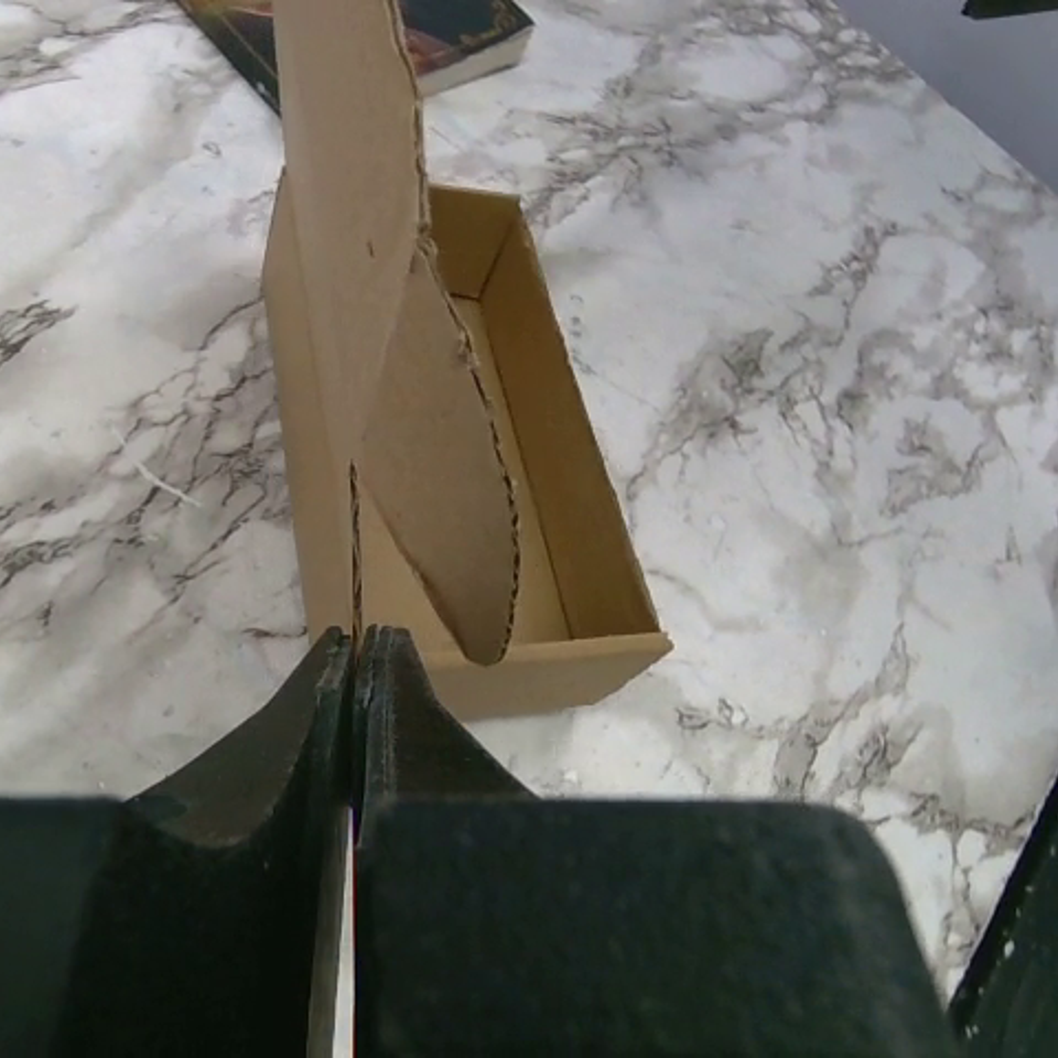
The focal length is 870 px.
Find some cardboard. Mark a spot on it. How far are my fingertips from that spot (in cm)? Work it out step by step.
Where the fingertips would meet: at (362, 648), depth ≈ 14.9 cm
Cardboard: at (457, 516), depth ≈ 10.6 cm
Forward = object depth - fingertip depth = 10.6 - 14.9 = -4.3 cm
Right of the fingertips ≈ 1.4 cm
Down from the fingertips ≈ -2.1 cm
Straight-line distance = sqrt(forward^2 + right^2 + down^2) = sqrt((-4.3)^2 + 1.4^2 + (-2.1)^2) = 5.0 cm
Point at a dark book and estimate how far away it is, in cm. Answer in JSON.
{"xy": [463, 42], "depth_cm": 40.9}
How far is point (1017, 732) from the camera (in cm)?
34.2
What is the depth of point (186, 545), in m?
0.279
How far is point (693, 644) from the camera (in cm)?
31.7
